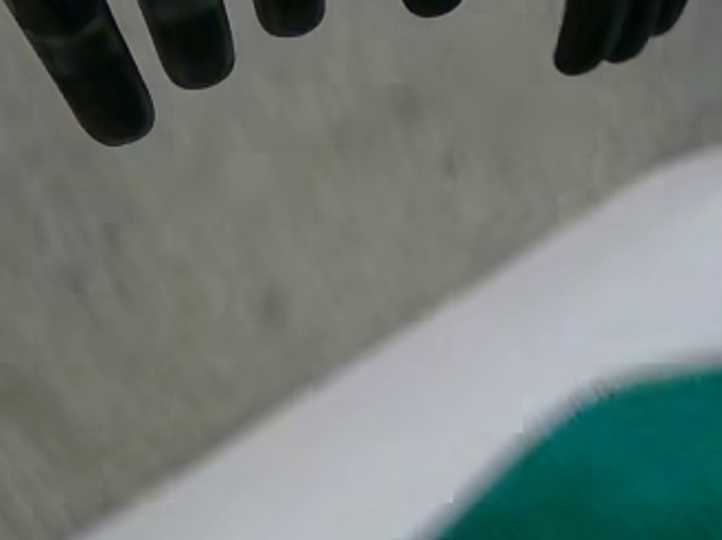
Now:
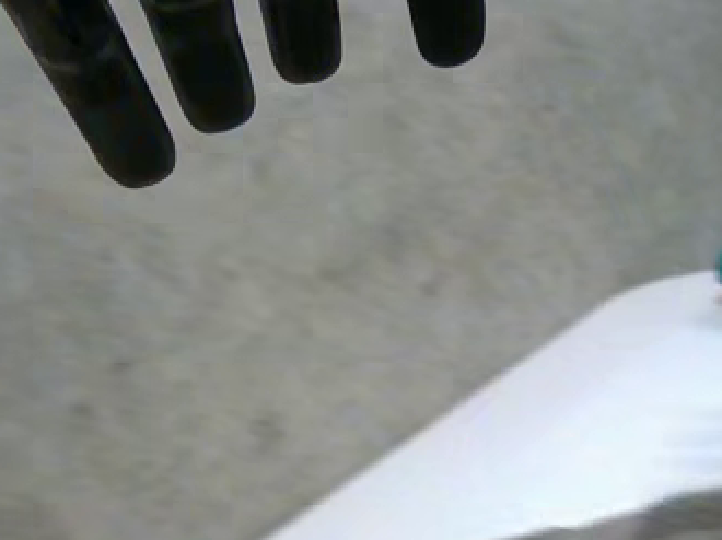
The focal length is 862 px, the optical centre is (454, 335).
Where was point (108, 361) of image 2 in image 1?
[99, 231]
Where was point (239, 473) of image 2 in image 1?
[242, 351]
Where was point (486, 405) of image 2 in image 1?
[506, 286]
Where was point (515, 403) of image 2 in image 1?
[534, 283]
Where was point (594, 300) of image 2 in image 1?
[629, 181]
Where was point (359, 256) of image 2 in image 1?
[371, 126]
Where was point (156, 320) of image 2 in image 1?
[149, 188]
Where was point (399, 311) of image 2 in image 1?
[414, 186]
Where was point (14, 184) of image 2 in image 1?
out of view
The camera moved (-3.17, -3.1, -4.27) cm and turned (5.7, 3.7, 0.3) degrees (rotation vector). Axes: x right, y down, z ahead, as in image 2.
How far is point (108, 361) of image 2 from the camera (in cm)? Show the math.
In image 1: (99, 231)
Lens distortion: small
With the camera's turn undone = (99, 231) rotated by (-5.7, -3.7, -0.3) degrees = (34, 318)
Parallax in x = 34 − 108 = -74 px
Pixels from centre = 34 − 454 = -420 px
Depth = (focal length × move right − pixels from centre × move ahead) ÷ parallax = (862 × (-3.17) − (-420) × (-4.27)) ÷ (-74) = (-2732.54 − 1793.4) ÷ (-74) = -4525.94 ÷ (-74) = 61.2 cm
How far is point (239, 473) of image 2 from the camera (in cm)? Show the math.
In image 1: (242, 351)
Lens distortion: small
With the camera's turn undone = (242, 351) rotated by (-5.7, -3.7, -0.3) degrees = (180, 440)
Parallax in x = 180 − 239 = -59 px
Pixels from centre = 180 − 454 = -274 px
Depth = (focal length × move right − pixels from centre × move ahead) ÷ parallax = (862 × (-3.17) − (-274) × (-4.27)) ÷ (-59) = (-2732.54 − 1169.98) ÷ (-59) = -3902.52 ÷ (-59) = 66.1 cm
